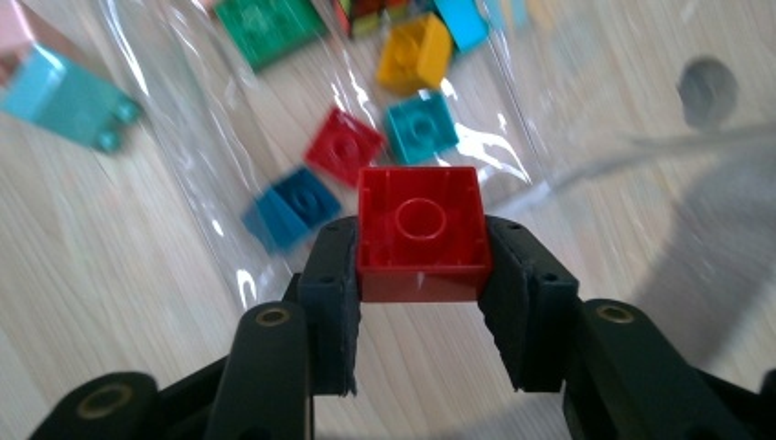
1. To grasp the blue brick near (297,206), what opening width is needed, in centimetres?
2.8cm
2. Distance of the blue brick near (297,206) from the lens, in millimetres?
191mm
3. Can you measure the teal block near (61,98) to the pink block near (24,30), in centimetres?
4.9cm
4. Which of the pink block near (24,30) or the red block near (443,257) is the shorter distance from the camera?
The red block
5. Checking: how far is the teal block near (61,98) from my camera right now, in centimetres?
16.6cm
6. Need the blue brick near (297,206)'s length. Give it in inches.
1.8in
